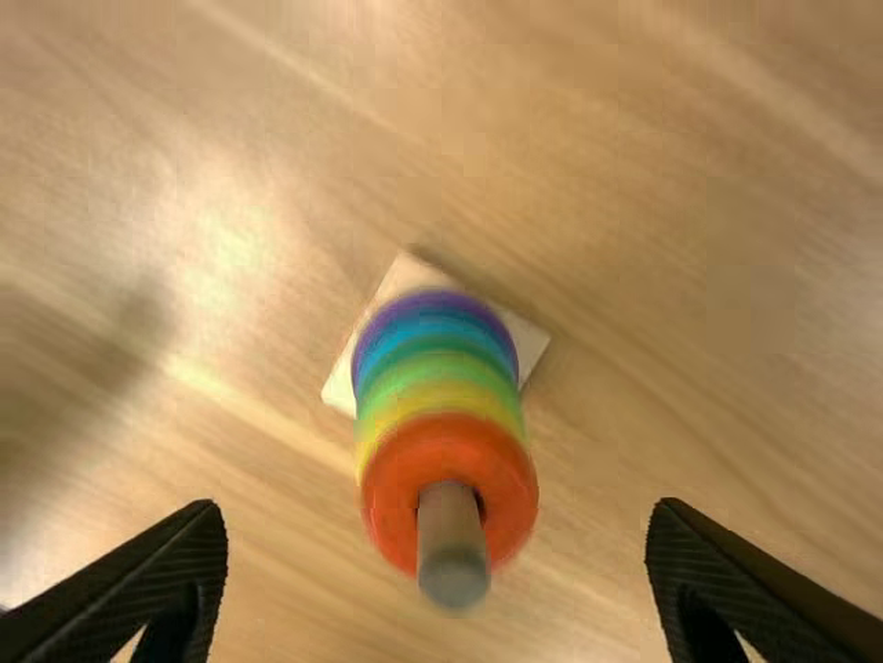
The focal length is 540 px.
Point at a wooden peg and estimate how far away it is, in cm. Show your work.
Position in the image: (451, 532)
Edge pixels: (418, 545), (484, 545)
Size in pixels = 484 - 418 = 66 px
True size ≈ 1.3 cm
Distance from the camera = focal length * true size / size in pixels = 540 * 1.3 / 66 = 10.6 cm
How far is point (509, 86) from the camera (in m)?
0.258
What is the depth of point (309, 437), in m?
0.288
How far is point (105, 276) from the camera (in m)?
0.272
